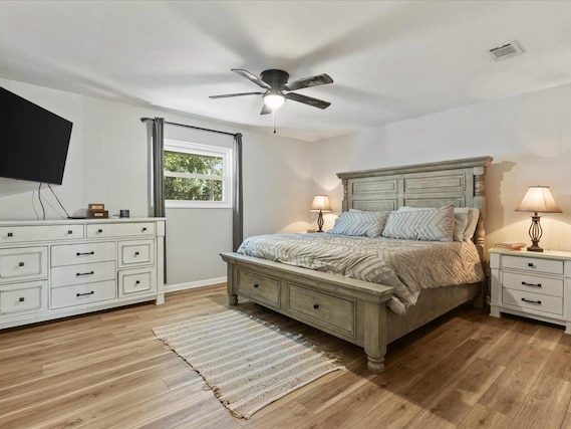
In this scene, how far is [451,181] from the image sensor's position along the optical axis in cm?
378

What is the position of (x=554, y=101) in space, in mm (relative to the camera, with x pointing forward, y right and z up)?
(3185, 2769, 1158)

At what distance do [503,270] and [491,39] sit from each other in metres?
2.14

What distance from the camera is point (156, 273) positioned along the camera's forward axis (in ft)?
11.7

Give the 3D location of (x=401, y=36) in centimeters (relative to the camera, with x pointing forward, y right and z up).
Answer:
(227, 86, 131)

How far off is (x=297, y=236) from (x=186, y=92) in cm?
206

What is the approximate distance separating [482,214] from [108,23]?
157 inches

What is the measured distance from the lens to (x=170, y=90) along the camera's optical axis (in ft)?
10.9

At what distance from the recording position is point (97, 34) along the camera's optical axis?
224 cm

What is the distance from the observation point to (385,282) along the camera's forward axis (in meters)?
2.17

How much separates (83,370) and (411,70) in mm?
3598

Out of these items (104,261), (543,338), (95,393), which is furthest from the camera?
(104,261)

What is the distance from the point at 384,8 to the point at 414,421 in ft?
7.91

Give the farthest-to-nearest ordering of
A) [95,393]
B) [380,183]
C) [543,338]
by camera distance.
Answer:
[380,183] > [543,338] > [95,393]

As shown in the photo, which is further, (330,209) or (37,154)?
(330,209)

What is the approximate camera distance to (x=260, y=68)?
9.03ft

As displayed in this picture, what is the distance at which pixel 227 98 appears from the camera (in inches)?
141

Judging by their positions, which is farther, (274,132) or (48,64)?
(274,132)

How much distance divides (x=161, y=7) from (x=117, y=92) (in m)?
1.81

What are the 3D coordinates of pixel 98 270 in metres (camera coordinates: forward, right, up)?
(3.17, -1.96, -0.59)

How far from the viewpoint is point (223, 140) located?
462cm

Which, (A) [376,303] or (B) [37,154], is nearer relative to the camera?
(A) [376,303]

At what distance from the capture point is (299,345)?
8.16ft
